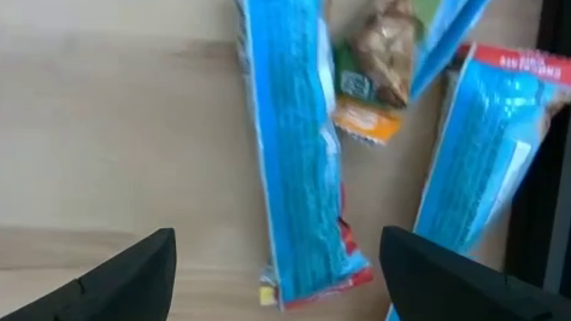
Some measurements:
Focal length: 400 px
Q: how far till the fingertips are even with the granola bar wrappers @ [296, 147]
A: 0.023 meters
Q: how much do we shift the wrist sideways to center the fingers on the granola bar wrappers @ [296, 147]
A: 0.004 meters to the right
Q: From the hand camera, give the granola bar wrappers @ [296, 147]'s vertical offset from the gripper centerline.
A: 0.022 meters up
B: 0.022 meters down
A: A: 0.022 meters up
